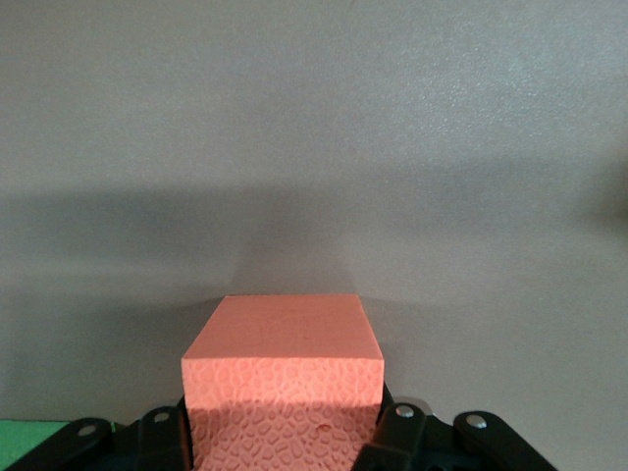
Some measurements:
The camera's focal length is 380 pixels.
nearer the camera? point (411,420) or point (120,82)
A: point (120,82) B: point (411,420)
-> B
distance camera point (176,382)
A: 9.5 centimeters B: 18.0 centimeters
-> B
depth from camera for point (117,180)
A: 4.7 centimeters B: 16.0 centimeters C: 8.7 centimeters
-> B
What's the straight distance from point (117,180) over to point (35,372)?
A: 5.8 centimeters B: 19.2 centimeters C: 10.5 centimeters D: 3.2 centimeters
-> C
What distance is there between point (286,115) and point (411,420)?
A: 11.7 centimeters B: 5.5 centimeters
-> A
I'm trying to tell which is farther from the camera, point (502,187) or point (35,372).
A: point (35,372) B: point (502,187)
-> A
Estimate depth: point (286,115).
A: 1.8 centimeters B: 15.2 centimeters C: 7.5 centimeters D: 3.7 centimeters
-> B
